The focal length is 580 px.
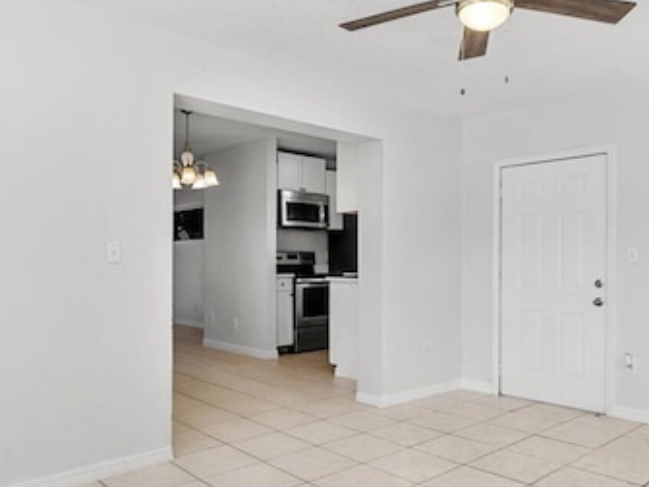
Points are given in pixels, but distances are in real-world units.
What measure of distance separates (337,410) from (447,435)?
0.92 metres

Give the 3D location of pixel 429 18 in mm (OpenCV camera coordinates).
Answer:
(545, -1154, 3055)

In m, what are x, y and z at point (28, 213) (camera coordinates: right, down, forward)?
(-1.40, -0.14, 2.78)

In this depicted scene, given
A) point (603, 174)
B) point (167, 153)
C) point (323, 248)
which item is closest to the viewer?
point (167, 153)

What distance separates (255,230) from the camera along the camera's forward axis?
6774mm

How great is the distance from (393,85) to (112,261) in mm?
2317

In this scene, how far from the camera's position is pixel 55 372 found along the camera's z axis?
9.32 ft

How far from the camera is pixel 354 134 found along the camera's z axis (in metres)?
4.31

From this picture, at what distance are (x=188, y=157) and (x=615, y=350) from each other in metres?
4.06

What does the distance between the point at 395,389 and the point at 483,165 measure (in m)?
2.04

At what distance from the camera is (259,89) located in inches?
144

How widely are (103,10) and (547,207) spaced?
3.43 meters

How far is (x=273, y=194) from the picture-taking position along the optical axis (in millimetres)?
6628

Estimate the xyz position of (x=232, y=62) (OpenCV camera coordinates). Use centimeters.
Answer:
(-54, -107, 354)

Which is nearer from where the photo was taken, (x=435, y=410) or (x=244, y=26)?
(x=244, y=26)

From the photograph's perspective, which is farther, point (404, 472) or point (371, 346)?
point (371, 346)

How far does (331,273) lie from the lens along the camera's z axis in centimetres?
769

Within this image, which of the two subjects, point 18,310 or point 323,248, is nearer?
point 18,310

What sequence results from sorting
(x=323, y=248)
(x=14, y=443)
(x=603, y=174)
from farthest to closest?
(x=323, y=248) > (x=603, y=174) > (x=14, y=443)

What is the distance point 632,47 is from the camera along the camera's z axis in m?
3.39

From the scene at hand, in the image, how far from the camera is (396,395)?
4.54 metres

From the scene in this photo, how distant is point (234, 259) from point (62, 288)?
4204mm

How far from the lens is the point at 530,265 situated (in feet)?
15.5
